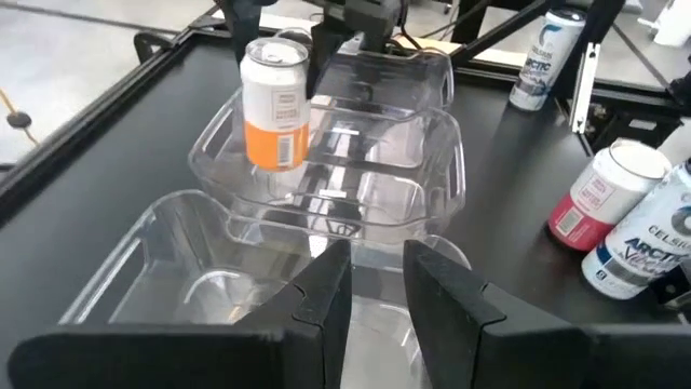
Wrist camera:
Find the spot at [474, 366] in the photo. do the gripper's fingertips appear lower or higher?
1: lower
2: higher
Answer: 2
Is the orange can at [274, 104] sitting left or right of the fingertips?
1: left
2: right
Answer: 1
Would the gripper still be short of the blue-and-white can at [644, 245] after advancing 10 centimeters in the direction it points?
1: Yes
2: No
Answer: 1
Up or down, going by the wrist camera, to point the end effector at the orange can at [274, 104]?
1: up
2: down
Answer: 1
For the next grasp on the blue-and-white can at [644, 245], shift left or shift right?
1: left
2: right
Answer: 2
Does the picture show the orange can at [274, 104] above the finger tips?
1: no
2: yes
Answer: 2
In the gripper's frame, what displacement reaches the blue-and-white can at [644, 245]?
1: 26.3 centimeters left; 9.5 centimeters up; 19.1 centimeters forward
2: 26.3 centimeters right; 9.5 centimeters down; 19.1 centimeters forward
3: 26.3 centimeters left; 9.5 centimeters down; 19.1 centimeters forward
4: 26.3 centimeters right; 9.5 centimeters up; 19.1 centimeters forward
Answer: 2
